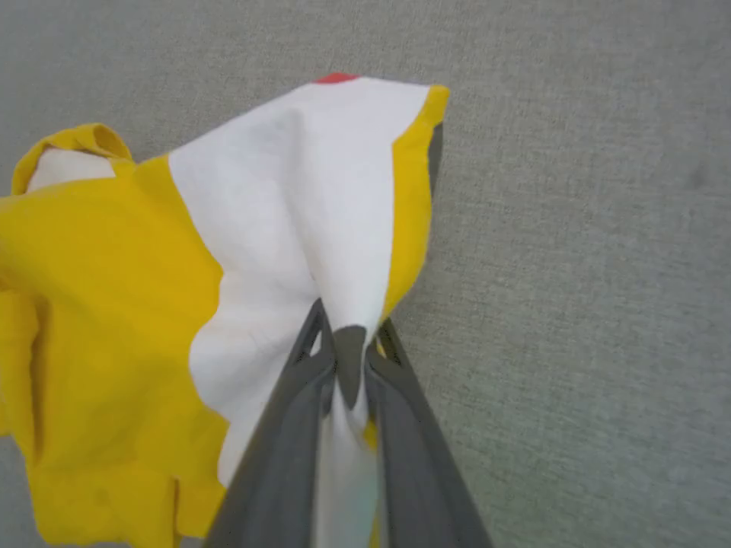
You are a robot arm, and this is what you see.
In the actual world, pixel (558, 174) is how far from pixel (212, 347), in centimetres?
They're about 12.8 cm apart.
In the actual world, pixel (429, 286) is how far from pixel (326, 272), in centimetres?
They're about 5.9 cm apart.
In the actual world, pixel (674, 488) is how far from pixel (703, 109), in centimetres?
They're about 12.2 cm apart.
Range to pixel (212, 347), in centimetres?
Pixel (212, 347) sits about 10.7 cm away.
